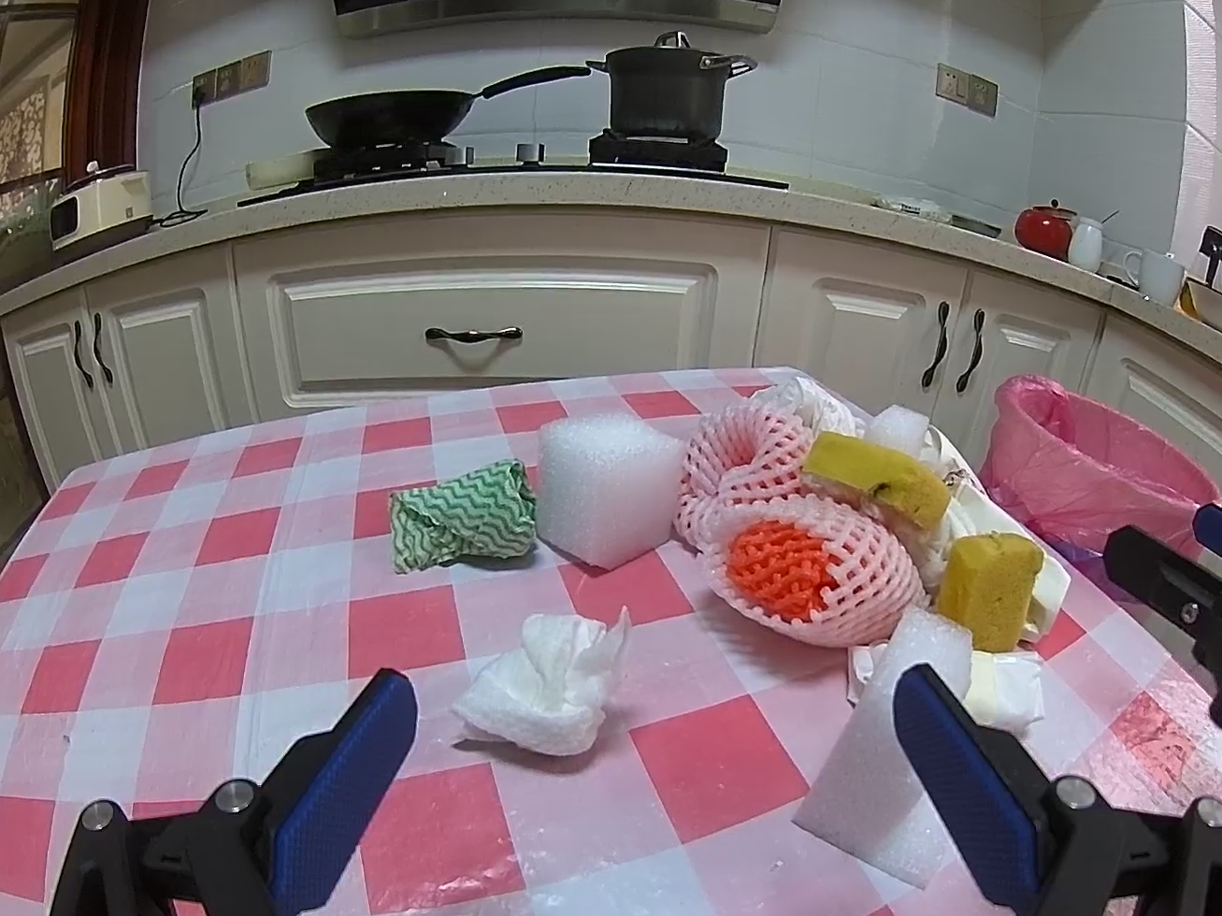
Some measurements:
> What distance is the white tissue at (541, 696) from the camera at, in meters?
About 0.195 m
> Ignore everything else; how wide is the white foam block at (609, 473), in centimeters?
About 7.4 cm
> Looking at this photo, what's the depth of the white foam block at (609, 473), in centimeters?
About 27.4 cm
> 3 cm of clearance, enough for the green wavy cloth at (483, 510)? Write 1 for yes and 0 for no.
0
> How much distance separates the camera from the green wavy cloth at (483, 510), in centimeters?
About 28.5 cm
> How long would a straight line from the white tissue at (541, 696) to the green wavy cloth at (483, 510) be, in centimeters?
About 12.1 cm
